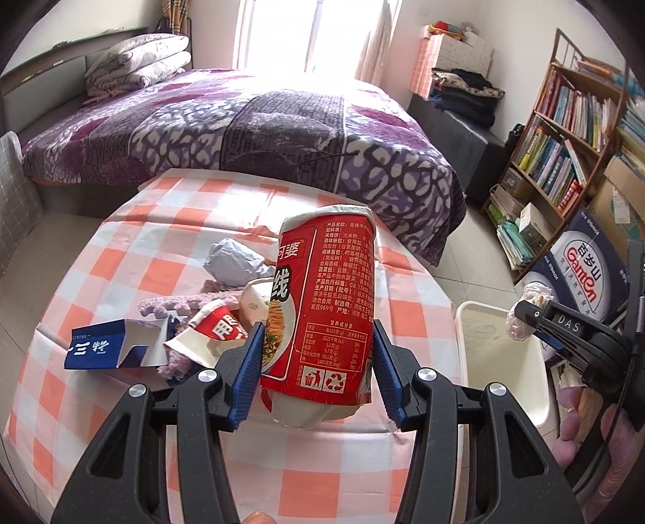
What's the red noodle cup at (317, 352)'s width? Spell it out. -> five centimetres
